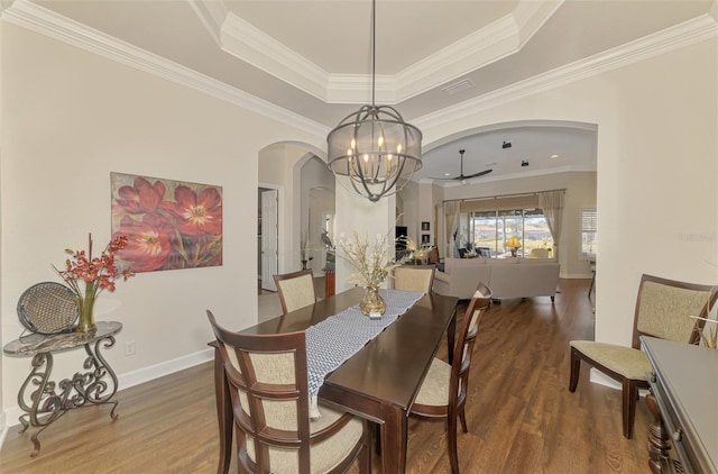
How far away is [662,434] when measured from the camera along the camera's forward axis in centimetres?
137

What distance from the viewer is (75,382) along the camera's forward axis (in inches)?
79.1

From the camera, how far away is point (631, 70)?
2305mm

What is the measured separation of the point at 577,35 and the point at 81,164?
3987 millimetres

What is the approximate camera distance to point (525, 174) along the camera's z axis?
8219 millimetres

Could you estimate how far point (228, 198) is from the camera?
9.98ft

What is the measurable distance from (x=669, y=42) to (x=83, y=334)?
4849 mm

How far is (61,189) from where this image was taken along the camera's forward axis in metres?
2.08

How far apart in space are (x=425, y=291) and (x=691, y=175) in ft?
7.29

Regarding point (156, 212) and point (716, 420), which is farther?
point (156, 212)

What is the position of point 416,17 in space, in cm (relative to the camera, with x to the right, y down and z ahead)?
(48, -181, 229)

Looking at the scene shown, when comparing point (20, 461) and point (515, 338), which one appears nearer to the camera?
point (20, 461)

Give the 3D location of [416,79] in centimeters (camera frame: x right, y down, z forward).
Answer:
(63, -172, 301)

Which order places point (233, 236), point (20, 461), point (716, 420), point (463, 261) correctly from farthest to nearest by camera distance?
1. point (463, 261)
2. point (233, 236)
3. point (20, 461)
4. point (716, 420)

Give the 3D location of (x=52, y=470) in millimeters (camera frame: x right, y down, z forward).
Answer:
(-1747, 1325, 1575)

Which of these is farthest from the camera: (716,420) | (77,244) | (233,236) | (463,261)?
(463,261)

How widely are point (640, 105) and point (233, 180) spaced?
3805 millimetres

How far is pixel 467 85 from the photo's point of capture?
2859 millimetres

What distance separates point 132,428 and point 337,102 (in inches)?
136

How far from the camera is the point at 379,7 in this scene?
2.17 metres

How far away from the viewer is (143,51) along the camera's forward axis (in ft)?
7.82

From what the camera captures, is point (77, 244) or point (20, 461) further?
point (77, 244)

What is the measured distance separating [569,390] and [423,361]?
1.97m
